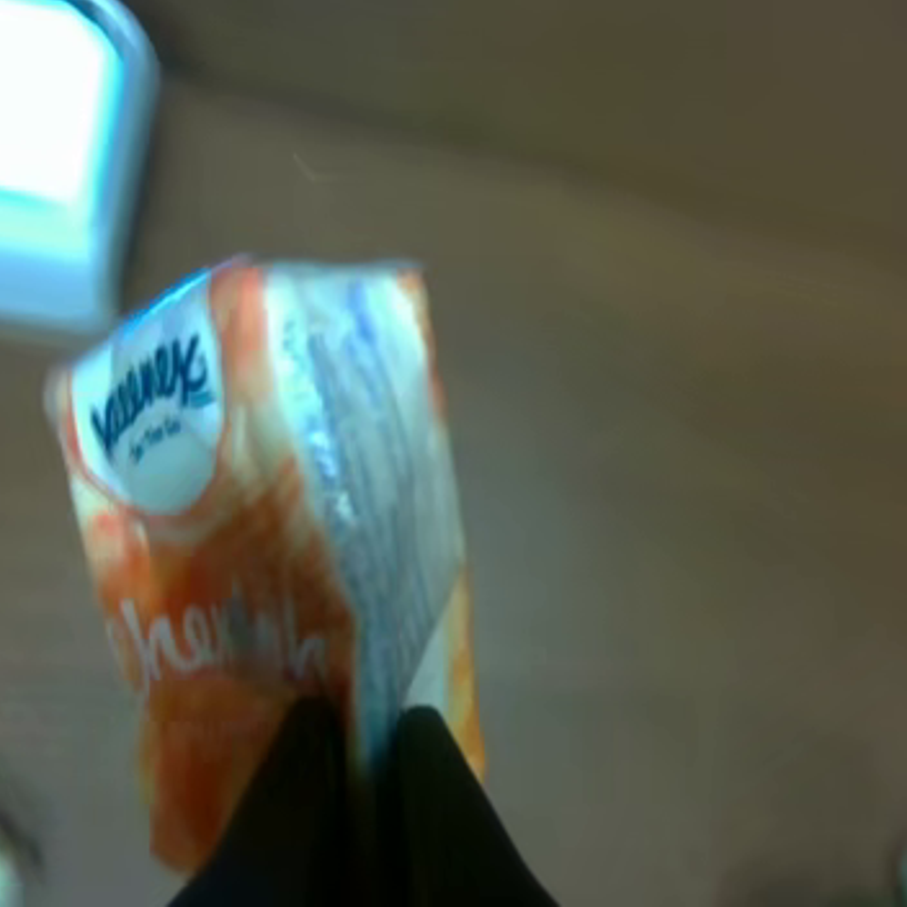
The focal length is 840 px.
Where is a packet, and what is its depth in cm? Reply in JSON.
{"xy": [251, 421], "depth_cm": 8.8}
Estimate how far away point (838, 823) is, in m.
0.355
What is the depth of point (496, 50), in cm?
45.2
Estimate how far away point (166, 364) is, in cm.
9.4
